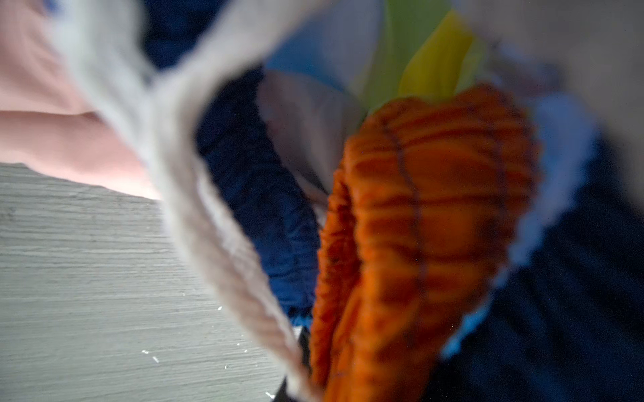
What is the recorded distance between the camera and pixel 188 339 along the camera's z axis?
18.6cm

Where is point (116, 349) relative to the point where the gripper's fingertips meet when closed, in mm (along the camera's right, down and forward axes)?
(-165, 63, 81)

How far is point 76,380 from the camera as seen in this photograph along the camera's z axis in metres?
0.18

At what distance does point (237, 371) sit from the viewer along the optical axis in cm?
21.0

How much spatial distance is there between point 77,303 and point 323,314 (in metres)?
0.18

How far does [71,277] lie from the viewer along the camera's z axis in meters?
0.15

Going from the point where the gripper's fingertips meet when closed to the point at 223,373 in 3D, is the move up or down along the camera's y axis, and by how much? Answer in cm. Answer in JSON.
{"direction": "down", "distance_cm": 10.5}

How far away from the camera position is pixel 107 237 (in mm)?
146

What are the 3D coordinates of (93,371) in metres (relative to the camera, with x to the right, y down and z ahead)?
(-0.186, 0.131, 0.177)

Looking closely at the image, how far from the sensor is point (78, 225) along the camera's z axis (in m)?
0.14

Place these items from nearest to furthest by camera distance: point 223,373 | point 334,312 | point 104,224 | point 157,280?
point 334,312 → point 104,224 → point 157,280 → point 223,373

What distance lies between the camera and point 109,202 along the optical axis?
5.48 inches

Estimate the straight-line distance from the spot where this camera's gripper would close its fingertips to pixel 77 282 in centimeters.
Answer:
17.9

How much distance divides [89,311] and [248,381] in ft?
0.46

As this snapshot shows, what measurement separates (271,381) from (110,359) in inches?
5.30

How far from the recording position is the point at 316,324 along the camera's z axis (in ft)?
0.29

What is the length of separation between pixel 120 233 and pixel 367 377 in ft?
0.56

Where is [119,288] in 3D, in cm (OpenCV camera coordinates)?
(-14.9, 6.3, 15.9)

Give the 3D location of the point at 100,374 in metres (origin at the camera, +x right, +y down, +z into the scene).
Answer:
(-0.183, 0.135, 0.180)

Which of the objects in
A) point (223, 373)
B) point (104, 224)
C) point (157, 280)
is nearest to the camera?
point (104, 224)

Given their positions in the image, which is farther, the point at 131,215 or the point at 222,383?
the point at 222,383

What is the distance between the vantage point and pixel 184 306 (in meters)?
0.17

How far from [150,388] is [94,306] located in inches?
3.61

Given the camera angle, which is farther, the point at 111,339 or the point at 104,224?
the point at 111,339

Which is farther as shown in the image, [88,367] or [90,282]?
[88,367]

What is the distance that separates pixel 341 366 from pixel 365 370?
13 millimetres
